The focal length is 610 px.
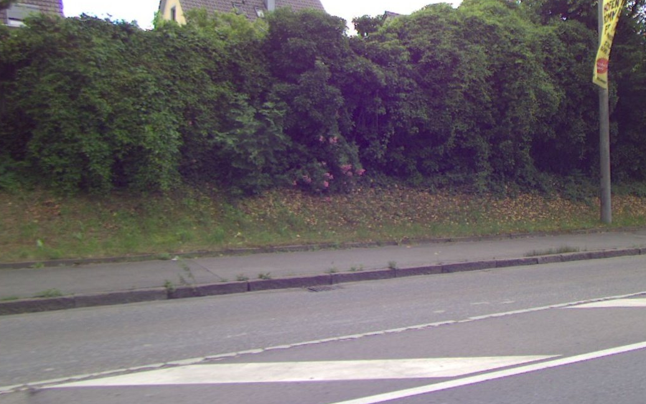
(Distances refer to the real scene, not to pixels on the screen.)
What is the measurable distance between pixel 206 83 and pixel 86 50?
95.7 inches

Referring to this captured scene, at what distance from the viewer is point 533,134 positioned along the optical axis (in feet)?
58.9

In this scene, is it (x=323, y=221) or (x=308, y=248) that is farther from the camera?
(x=323, y=221)

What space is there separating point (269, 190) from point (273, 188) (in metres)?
0.20

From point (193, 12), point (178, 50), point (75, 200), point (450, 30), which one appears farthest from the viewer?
point (450, 30)

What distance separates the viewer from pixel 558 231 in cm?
1491

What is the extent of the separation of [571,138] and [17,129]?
50.6 feet

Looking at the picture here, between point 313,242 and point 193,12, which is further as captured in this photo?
point 193,12

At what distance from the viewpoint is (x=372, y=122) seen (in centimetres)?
1580

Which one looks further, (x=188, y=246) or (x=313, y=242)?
(x=313, y=242)

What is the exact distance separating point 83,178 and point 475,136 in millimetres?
9683

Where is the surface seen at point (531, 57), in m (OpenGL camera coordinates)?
(5.72, 3.79, -16.22)

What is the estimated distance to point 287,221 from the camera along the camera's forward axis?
13205 mm

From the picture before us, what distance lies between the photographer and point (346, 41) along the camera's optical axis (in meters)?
15.1

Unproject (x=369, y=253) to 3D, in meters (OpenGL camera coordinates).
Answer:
(0.87, -0.90, -11.26)

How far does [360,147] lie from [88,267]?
7741 mm

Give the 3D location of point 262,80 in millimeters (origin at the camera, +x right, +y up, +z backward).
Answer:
(-1416, 2752, -14458)

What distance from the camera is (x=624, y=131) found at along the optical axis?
791 inches

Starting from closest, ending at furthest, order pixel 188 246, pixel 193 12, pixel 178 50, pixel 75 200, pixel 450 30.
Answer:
pixel 188 246
pixel 75 200
pixel 178 50
pixel 193 12
pixel 450 30

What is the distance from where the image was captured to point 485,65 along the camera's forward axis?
16.2 metres

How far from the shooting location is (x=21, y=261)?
10055mm

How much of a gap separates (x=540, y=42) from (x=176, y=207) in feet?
36.4

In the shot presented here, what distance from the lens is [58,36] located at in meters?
12.4
